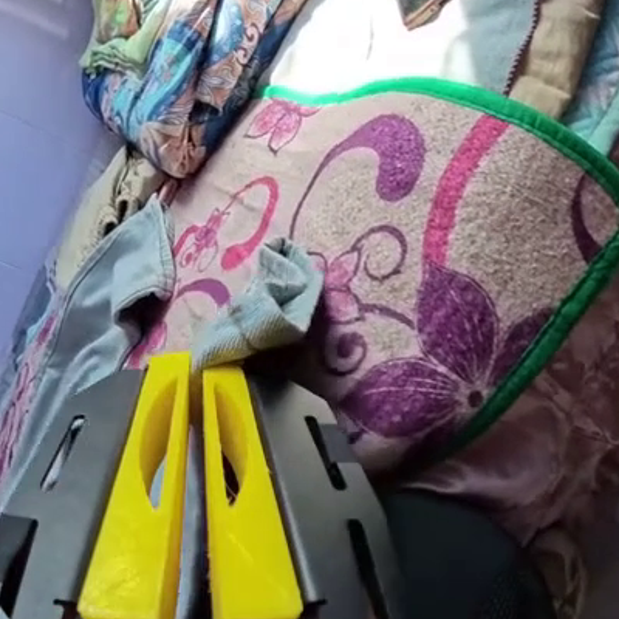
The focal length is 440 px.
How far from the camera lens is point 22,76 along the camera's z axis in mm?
1347

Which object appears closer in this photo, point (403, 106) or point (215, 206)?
point (403, 106)

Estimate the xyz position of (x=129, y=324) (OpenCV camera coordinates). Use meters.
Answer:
(-0.245, 0.017, 0.562)

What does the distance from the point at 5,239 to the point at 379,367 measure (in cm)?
182.9

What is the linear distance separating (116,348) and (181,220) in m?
0.218

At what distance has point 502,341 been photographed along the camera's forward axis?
26.9 cm

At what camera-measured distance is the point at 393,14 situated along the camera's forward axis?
16.71 inches

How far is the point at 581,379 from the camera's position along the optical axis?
289 millimetres

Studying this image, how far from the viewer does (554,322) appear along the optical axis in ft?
0.877

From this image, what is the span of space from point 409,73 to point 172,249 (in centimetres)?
40.1

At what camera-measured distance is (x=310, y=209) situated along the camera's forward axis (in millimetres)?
385

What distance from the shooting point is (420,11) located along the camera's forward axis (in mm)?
380

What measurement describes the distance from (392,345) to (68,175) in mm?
1757

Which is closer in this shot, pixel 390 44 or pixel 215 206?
pixel 390 44

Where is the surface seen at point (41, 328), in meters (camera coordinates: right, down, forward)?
(-0.811, 0.046, 1.158)

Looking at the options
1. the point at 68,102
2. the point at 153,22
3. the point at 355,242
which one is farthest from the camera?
the point at 68,102

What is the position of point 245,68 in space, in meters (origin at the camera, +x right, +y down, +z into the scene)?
(-0.075, -0.344, 0.576)

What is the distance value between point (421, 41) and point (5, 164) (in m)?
1.719

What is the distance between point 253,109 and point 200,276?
10.22 inches

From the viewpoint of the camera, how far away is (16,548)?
0.054 m

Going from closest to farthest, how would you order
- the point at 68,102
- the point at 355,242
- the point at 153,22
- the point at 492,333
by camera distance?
1. the point at 492,333
2. the point at 355,242
3. the point at 153,22
4. the point at 68,102

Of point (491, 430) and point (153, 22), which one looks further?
point (153, 22)

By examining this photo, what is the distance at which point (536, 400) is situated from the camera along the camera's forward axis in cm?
29.2
